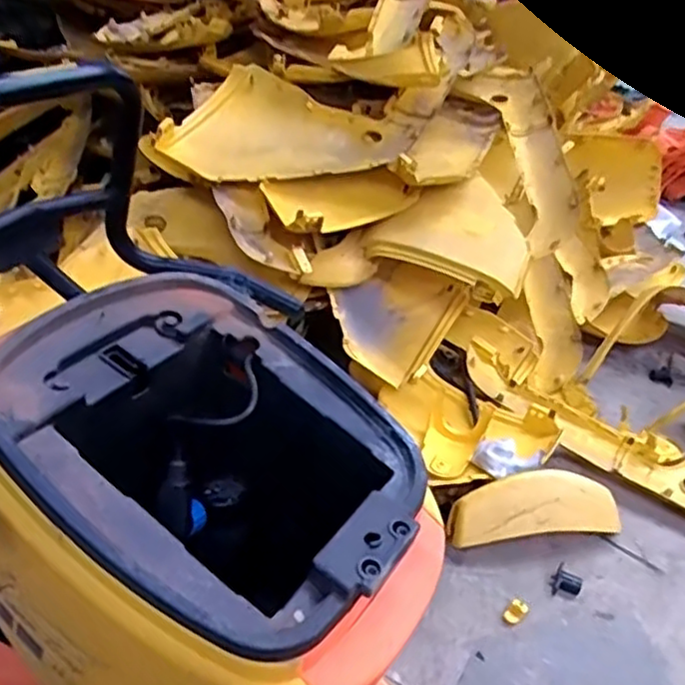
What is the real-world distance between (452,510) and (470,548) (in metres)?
0.067

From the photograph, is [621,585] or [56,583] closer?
[56,583]

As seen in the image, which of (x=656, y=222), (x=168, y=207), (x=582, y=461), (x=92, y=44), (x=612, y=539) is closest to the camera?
(x=612, y=539)

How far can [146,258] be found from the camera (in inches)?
24.20

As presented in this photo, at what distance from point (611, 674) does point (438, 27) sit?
1465mm

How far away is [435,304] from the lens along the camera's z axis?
4.758 ft

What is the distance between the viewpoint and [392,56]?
54.62 inches

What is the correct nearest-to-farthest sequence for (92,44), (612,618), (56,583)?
(56,583) → (612,618) → (92,44)

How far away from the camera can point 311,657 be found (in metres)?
0.423

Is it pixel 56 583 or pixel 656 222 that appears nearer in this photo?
pixel 56 583

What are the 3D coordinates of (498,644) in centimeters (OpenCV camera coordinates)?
(23.0, 44.4, 101.3)

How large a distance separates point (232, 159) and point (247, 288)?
2.723 ft

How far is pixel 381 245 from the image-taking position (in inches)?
53.78

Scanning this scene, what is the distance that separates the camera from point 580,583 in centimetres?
109.7

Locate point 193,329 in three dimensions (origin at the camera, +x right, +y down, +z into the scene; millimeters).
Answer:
(-125, -11, 577)

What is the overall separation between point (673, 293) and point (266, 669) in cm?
171.5

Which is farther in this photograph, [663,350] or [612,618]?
[663,350]

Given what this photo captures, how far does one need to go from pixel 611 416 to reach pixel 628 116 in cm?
160.0

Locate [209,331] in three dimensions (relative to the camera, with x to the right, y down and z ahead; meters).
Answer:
(-0.113, -0.010, 0.585)

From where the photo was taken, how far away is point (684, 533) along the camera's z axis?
4.000 ft

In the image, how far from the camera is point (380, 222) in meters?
1.422

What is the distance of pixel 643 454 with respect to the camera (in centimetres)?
135.1

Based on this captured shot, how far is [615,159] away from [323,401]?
6.681 ft
